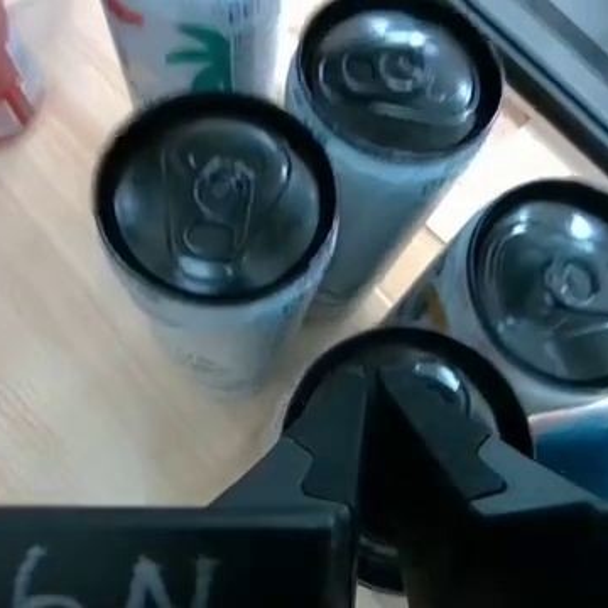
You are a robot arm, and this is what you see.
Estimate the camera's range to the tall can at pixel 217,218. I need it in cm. approximately 12.2 centimetres
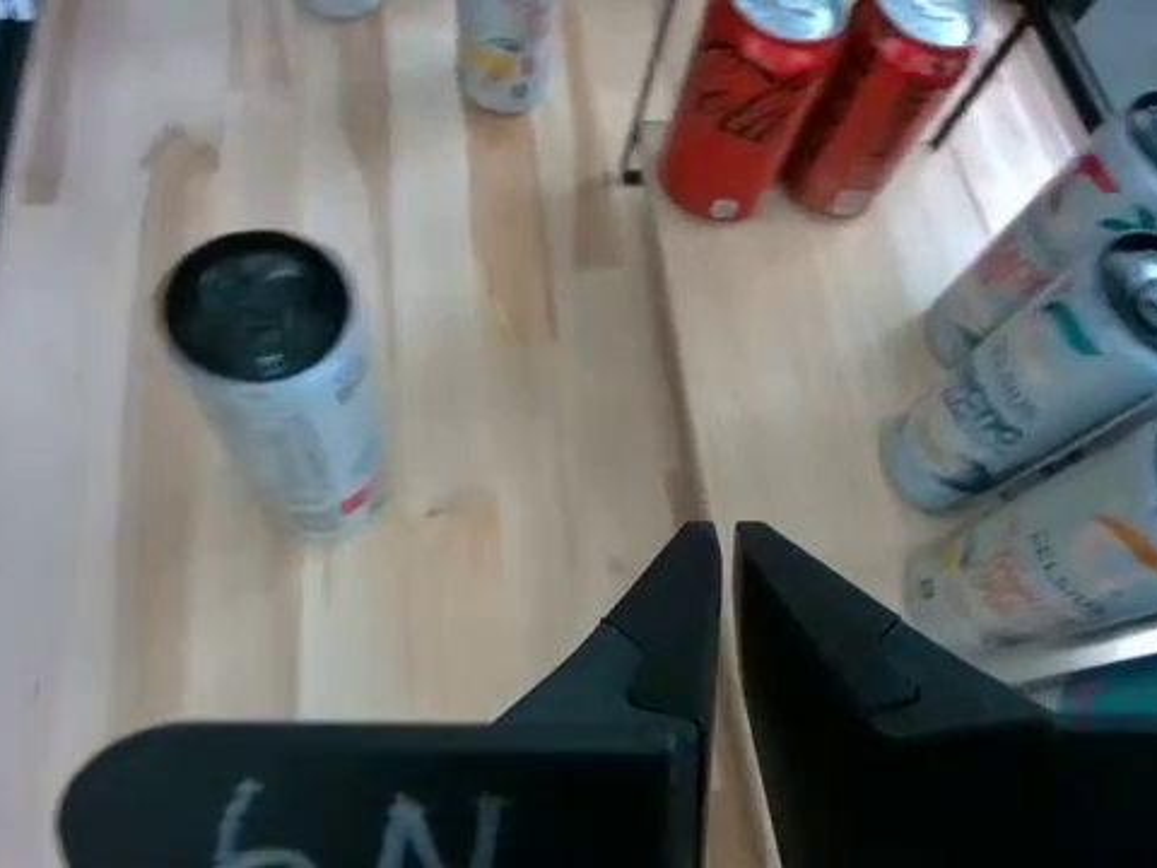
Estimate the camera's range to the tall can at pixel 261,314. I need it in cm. approximately 23.6 centimetres
